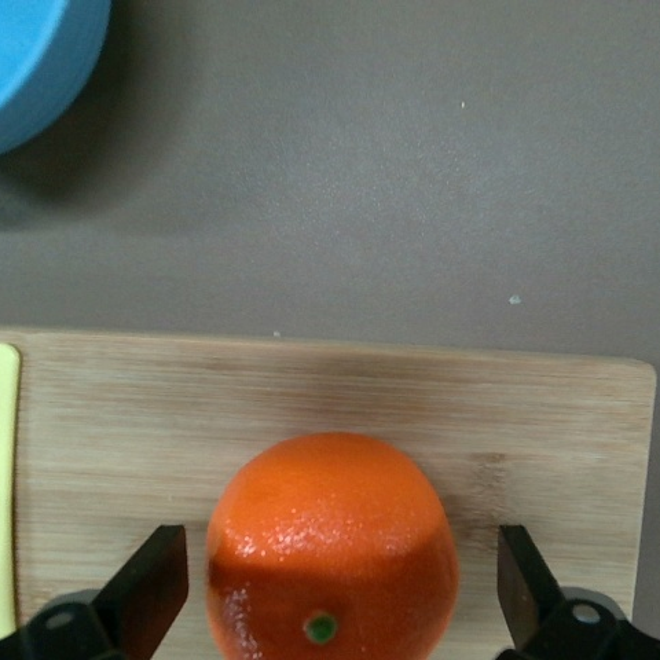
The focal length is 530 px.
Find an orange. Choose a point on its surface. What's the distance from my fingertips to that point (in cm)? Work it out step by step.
Where the fingertips would meet: at (343, 537), depth ~ 16.4 cm
Orange: at (334, 560), depth ~ 13.8 cm
Ahead = object depth - fingertip depth = 13.8 - 16.4 = -2.6 cm
Right of the fingertips ~ -0.1 cm
Down from the fingertips ~ -0.4 cm
Total distance = sqrt(ahead**2 + right**2 + down**2) = sqrt((-2.6)**2 + (-0.1)**2 + (-0.4)**2) = 2.6 cm
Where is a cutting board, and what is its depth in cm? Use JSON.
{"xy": [139, 426], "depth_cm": 18.8}
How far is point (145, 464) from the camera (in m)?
0.188
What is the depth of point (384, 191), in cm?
19.4
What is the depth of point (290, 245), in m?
0.196
